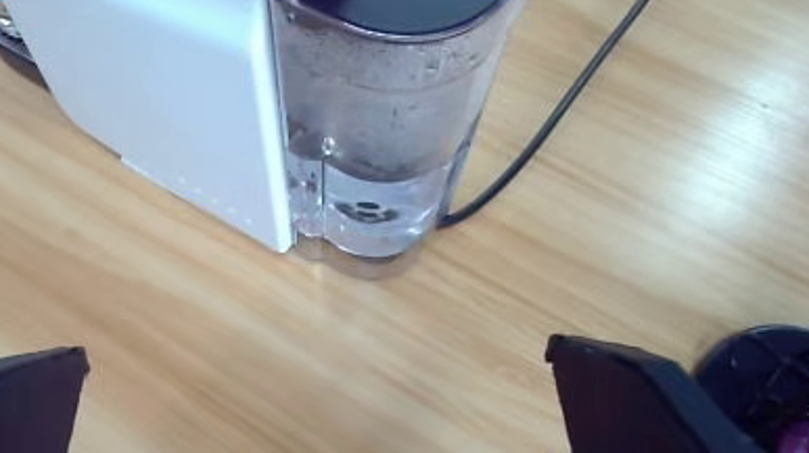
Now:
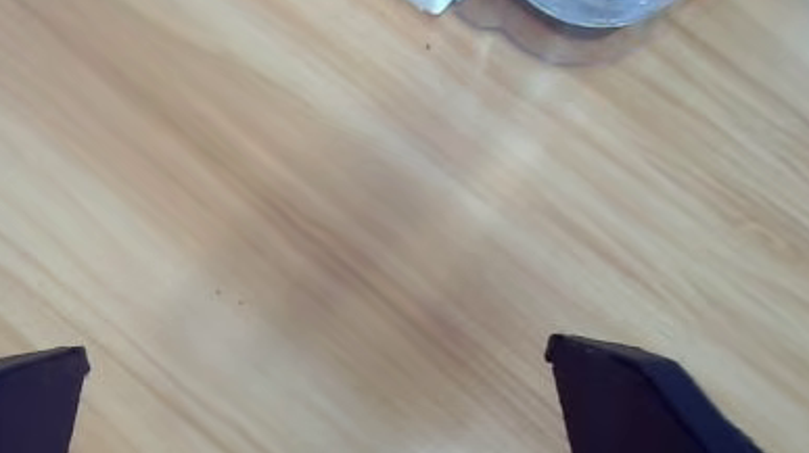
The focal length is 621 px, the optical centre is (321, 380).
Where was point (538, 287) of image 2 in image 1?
[369, 418]
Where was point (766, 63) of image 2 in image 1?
[493, 269]
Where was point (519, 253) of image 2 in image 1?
[354, 397]
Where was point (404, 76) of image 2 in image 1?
[265, 290]
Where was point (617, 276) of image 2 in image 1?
[421, 407]
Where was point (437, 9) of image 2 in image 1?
[282, 249]
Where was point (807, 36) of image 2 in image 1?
[517, 251]
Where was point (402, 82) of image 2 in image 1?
[264, 294]
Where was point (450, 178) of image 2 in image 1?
[302, 352]
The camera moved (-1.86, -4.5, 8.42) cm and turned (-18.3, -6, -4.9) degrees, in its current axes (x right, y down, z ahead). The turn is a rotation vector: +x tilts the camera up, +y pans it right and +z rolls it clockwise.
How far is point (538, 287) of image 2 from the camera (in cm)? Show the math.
Match in image 1: (369, 418)
Lens distortion: small
Corrected for the turn = (369, 418) rotated by (18.3, 6, 4.9) degrees = (443, 222)
Disparity in x = 443 - 538 = -95 px
Pixels from centre = 443 - 321 = 122 px
Depth = (focal length × move right - pixels from centre × move ahead) / disparity = (621 × (-1.86) - 122 × 8.42) / (-95) = (-1155.06 - 1027.24) / (-95) = -2182.3 / (-95) = 23.0 cm
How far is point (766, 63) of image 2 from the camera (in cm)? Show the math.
Match in image 1: (493, 269)
Lens distortion: small
Corrected for the turn = (493, 269) rotated by (18.3, 6, 4.9) degrees = (611, 56)
Disparity in x = 611 - 766 = -155 px
Pixels from centre = 611 - 321 = 290 px
Depth = (focal length × move right - pixels from centre × move ahead) / disparity = (621 × (-1.86) - 290 × 8.42) / (-155) = (-1155.06 - 2441.8) / (-155) = -3596.86 / (-155) = 23.2 cm
